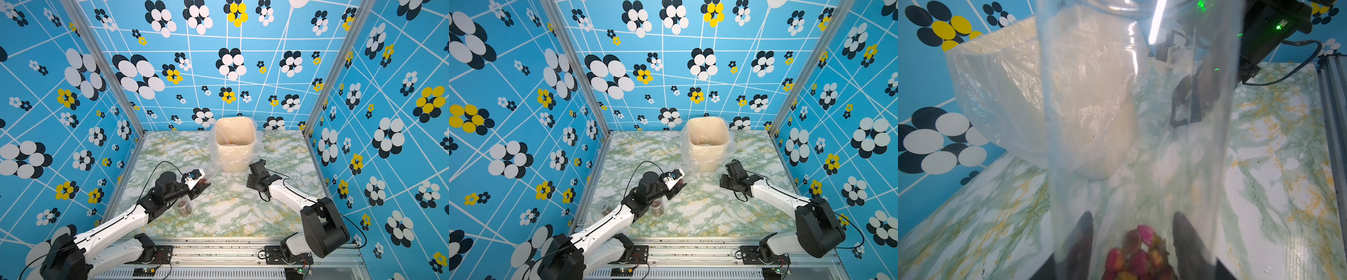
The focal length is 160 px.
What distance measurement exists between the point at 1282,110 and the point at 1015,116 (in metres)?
0.530

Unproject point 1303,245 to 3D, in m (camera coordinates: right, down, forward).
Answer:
(0.237, 0.147, 0.215)

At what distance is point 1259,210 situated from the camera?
0.250 meters

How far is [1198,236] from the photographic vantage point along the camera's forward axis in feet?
0.800

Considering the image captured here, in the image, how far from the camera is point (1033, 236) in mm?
291

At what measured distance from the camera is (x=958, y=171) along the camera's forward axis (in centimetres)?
42.0

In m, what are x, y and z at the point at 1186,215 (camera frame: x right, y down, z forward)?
(0.069, 0.096, 0.190)

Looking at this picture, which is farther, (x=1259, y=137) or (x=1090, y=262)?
(x=1259, y=137)

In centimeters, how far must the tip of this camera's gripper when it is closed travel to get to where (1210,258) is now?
21.1

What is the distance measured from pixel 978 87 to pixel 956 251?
12.80 inches

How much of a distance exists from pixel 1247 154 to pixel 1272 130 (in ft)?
0.291

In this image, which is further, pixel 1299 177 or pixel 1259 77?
pixel 1259 77

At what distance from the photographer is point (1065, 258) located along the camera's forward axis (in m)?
0.062

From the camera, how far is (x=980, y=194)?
0.385 m

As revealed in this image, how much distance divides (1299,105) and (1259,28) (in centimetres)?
34.0

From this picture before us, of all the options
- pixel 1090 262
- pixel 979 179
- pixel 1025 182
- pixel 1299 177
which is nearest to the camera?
pixel 1090 262

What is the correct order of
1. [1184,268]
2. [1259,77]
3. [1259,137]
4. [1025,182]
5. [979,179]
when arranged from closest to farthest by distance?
[1184,268]
[1259,137]
[1025,182]
[979,179]
[1259,77]

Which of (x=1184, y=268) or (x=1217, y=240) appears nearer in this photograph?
(x=1184, y=268)

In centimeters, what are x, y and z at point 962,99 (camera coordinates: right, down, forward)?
(-22.0, -3.9, 20.5)

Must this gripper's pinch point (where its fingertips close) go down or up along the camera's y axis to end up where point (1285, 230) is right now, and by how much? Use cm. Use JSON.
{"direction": "down", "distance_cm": 8.6}

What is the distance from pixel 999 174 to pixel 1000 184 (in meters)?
0.035

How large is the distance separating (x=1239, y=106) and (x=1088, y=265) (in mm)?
456

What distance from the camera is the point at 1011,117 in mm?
164

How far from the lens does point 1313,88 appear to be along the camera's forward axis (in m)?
0.402

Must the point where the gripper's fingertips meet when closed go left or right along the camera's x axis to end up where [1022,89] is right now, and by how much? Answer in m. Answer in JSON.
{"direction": "left", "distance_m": 0.099}

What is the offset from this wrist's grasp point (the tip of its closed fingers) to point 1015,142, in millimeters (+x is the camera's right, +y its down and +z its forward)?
(-144, -37, 101)

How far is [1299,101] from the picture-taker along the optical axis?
38.3 centimetres
